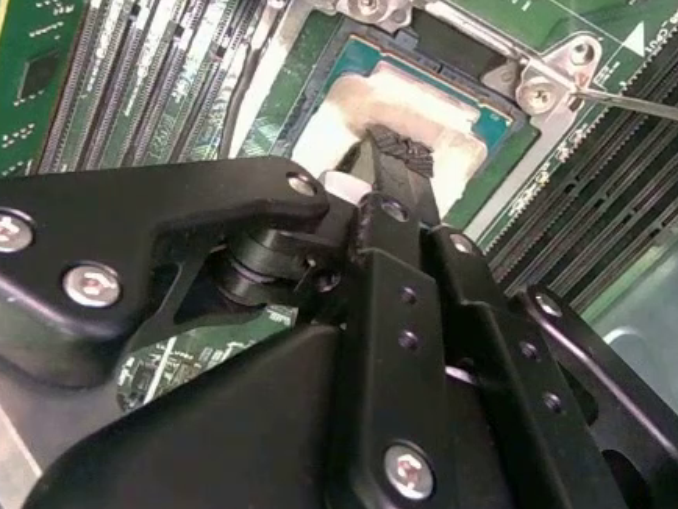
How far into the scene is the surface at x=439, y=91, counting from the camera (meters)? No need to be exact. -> roughly 0.14 meters
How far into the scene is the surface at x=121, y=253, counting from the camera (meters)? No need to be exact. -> roughly 0.08 meters
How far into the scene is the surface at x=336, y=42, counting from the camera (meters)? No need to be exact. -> roughly 0.14 meters
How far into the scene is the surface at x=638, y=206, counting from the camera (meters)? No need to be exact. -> roughly 0.17 meters
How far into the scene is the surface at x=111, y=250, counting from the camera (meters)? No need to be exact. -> roughly 0.07 meters
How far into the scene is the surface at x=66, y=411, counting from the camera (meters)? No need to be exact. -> roughly 0.07 meters
